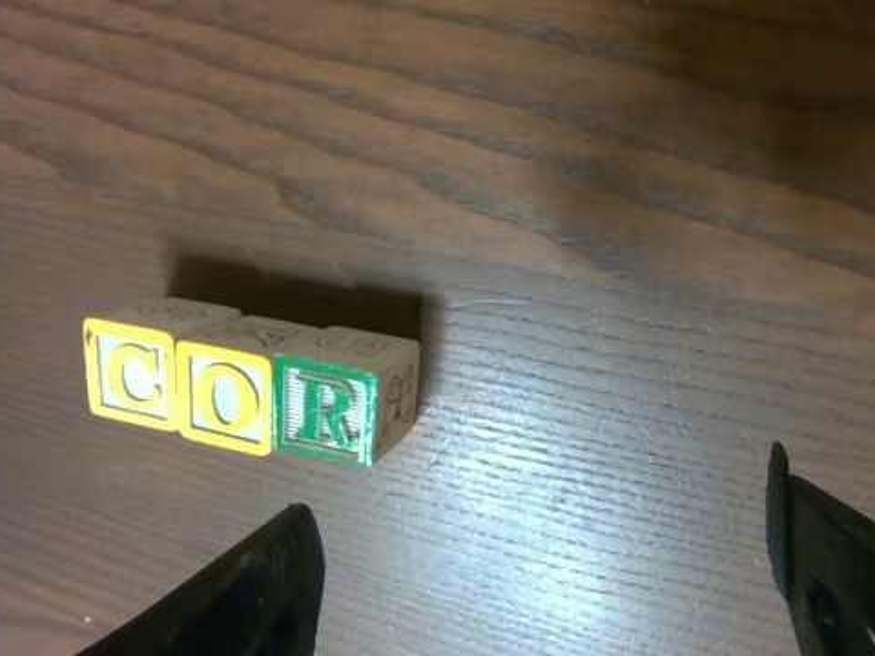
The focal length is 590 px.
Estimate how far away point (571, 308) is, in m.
0.167
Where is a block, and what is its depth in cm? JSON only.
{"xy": [133, 334], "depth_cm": 16.3}
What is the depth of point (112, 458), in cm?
21.5
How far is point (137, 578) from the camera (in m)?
0.227
